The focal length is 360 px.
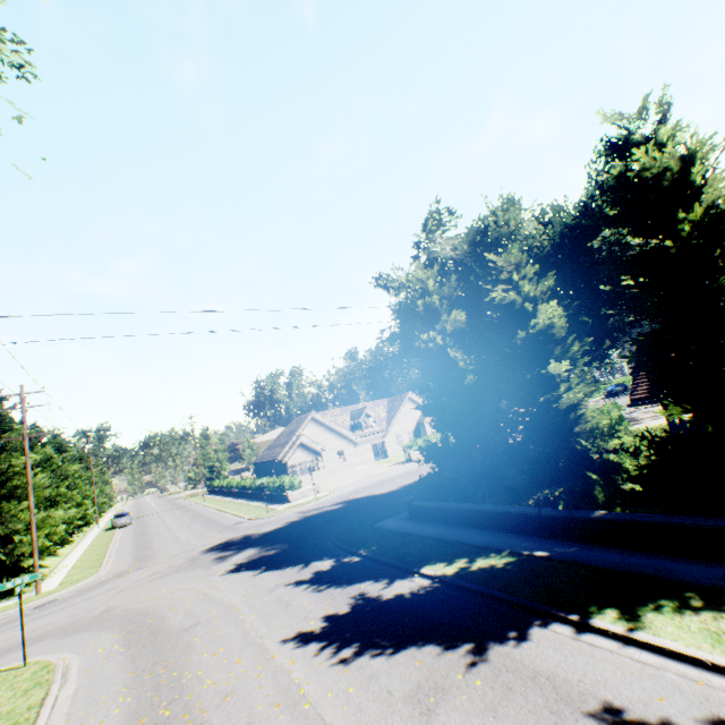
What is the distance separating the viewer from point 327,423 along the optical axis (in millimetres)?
43750

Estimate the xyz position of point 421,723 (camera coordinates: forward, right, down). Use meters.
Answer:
(5.52, 0.91, 5.49)

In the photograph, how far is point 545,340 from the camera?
11.8m

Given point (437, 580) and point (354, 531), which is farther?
point (354, 531)

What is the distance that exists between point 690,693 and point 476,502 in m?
11.8

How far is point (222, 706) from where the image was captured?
277 inches

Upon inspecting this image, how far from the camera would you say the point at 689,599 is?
6598 mm

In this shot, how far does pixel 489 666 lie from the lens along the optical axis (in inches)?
249

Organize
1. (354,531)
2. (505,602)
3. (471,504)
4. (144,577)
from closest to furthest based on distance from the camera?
(505,602), (471,504), (354,531), (144,577)

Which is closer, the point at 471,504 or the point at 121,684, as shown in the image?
the point at 121,684

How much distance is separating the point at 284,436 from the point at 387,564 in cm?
3368

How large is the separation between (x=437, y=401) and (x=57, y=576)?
26673 mm

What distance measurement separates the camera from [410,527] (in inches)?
589

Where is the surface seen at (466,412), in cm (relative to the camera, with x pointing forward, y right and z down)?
(1448, 414, 201)

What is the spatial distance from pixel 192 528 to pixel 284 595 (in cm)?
2176

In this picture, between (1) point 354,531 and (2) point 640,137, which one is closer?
(2) point 640,137

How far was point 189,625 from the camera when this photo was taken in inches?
435

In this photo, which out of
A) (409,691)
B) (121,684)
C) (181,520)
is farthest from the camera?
(181,520)

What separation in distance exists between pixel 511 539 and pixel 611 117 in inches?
479

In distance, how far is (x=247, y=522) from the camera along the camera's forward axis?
2550 cm

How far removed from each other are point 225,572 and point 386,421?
34990mm

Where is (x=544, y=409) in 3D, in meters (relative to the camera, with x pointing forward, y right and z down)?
(11.66, 5.85, 1.51)

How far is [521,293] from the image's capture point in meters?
11.8
